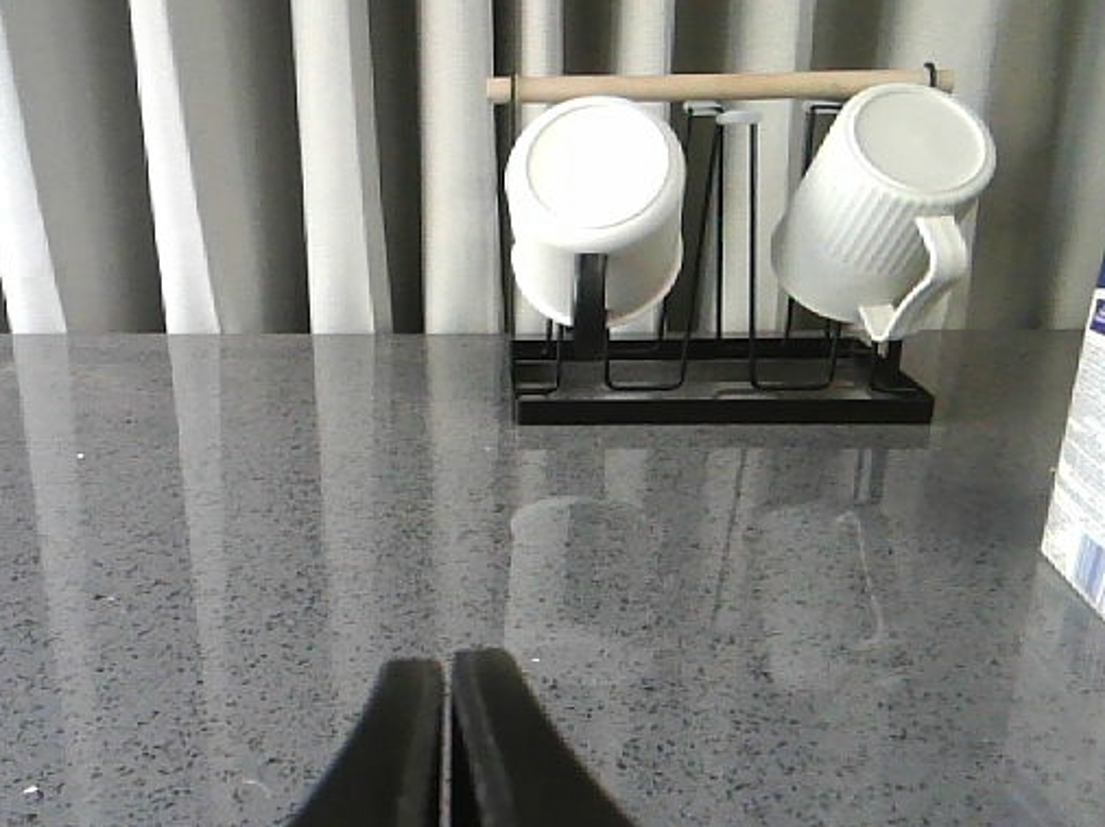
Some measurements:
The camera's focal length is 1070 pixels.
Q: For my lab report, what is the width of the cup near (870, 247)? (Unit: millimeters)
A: I'd say 84 mm.
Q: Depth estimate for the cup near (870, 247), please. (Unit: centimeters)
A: I'd say 52.6 cm.
